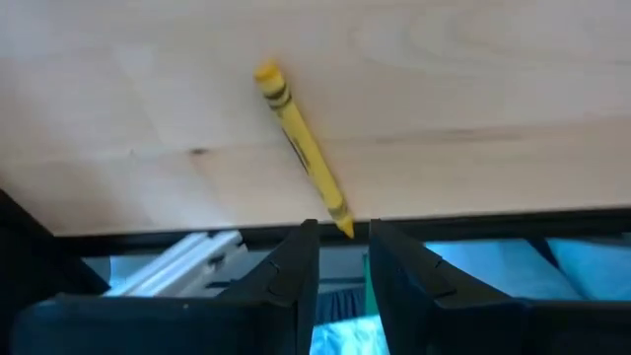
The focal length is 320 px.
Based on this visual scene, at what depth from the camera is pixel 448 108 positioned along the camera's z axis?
0.368 ft

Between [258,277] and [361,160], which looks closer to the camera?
[258,277]

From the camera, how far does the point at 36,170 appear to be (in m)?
0.140

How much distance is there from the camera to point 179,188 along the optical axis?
145 millimetres

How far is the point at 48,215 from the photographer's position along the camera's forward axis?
6.38 inches

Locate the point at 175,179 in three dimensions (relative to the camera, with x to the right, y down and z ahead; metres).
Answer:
(-0.063, 0.000, 0.141)

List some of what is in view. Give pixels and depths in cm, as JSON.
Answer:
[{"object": "lone yellow crayon", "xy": [300, 148], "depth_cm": 12.2}]

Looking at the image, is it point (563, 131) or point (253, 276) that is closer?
point (253, 276)

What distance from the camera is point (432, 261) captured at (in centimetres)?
7.3

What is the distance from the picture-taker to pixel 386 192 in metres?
0.143

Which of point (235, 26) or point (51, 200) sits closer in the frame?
point (235, 26)

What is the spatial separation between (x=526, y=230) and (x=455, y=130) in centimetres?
7.5

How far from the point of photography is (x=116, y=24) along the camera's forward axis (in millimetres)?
96

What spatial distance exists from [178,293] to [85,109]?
0.091 metres

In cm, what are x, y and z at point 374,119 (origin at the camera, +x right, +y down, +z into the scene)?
(2.1, -2.2, 11.7)

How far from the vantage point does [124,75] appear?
0.352ft

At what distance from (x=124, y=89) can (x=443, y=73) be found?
109 mm

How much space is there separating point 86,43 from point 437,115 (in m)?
0.119
